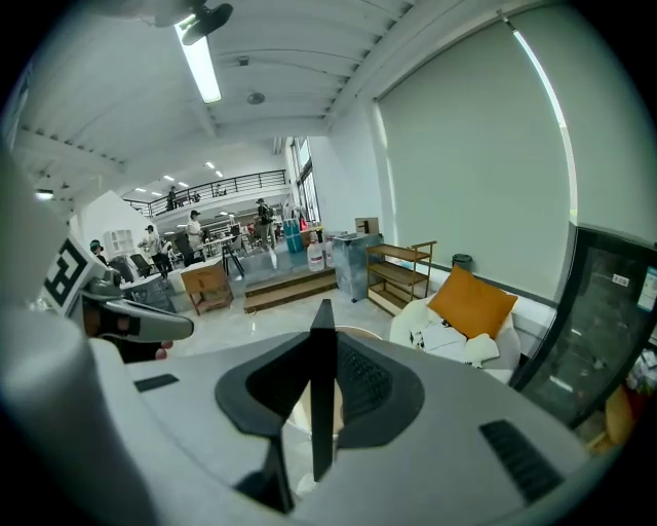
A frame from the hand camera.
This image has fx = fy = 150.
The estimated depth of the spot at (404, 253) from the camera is 1.39 m.
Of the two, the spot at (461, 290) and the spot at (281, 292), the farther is the spot at (281, 292).
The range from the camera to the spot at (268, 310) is 2.01 m.
